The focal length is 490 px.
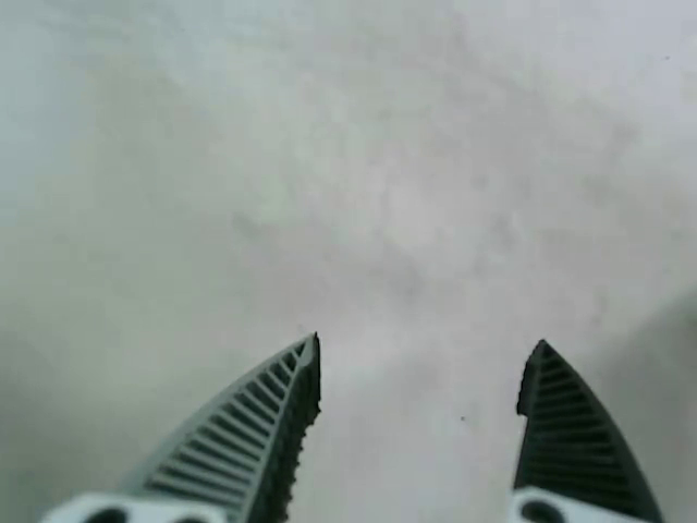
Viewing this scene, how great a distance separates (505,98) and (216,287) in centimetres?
10.6

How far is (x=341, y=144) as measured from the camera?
151 mm

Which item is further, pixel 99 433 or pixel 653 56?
pixel 99 433

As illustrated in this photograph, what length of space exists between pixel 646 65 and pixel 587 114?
2.1 centimetres

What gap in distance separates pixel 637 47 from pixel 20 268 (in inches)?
8.01

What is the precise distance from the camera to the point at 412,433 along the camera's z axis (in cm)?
15.1

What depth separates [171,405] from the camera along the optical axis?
0.522ft

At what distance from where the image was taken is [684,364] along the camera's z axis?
0.469 ft

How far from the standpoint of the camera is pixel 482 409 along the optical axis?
149mm

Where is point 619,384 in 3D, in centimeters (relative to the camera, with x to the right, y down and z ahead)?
(7.9, 3.5, 14.5)

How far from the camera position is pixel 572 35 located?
14.3 cm

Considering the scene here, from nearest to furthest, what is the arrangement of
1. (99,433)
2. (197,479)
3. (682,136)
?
(197,479) < (682,136) < (99,433)

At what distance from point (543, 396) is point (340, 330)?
2.64 inches

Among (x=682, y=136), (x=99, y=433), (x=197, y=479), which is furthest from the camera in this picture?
(x=99, y=433)

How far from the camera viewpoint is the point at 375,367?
0.15 meters

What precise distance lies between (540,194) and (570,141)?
17 millimetres

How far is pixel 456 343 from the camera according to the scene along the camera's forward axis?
0.490 ft

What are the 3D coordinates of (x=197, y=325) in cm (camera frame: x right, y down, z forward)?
(-4.8, 2.0, 15.7)

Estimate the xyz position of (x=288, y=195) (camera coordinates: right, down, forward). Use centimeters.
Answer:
(-1.9, -2.1, 15.3)

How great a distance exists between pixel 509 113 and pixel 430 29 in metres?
0.03

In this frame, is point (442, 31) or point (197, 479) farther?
point (442, 31)

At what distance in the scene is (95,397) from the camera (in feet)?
0.53

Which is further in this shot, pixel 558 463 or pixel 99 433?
pixel 99 433
